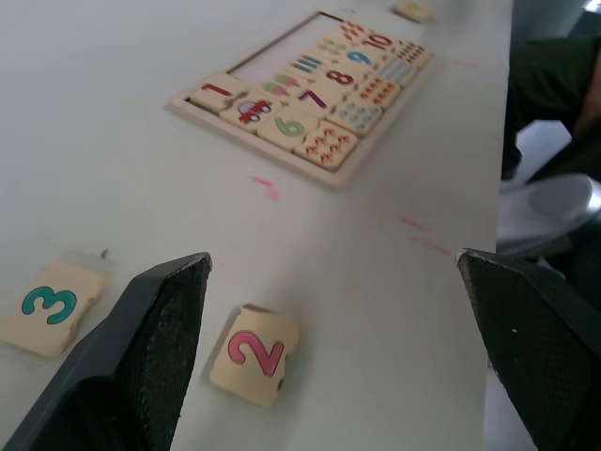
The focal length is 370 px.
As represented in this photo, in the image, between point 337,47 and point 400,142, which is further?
point 337,47

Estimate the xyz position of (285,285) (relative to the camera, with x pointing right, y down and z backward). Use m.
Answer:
(-0.007, 0.027, -0.170)

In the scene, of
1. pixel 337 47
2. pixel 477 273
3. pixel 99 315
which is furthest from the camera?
pixel 337 47

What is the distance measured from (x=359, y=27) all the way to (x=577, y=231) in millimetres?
300

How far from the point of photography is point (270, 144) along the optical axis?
8.73 inches

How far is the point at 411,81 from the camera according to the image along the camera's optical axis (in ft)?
0.944

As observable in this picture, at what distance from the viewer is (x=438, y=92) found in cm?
28.8

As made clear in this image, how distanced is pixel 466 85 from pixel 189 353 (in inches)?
11.99

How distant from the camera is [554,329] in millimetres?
65

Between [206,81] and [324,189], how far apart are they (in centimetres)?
11.6

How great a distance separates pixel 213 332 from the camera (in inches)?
6.00

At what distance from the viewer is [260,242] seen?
0.598ft

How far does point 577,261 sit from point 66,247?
420 mm

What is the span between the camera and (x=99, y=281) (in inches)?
6.13

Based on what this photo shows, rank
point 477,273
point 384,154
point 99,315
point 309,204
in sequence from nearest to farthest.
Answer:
point 477,273 → point 99,315 → point 309,204 → point 384,154

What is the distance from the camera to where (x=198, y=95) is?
238mm

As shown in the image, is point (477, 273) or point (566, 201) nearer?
point (477, 273)

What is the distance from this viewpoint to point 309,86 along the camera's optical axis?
26.0 cm

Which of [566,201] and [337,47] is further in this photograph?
[566,201]

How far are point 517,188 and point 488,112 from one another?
254 millimetres

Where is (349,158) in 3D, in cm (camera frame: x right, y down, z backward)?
(3.0, -4.0, -22.4)

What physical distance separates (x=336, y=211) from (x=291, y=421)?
10.5cm

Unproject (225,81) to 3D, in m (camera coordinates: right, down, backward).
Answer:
(-0.051, -0.098, -0.252)
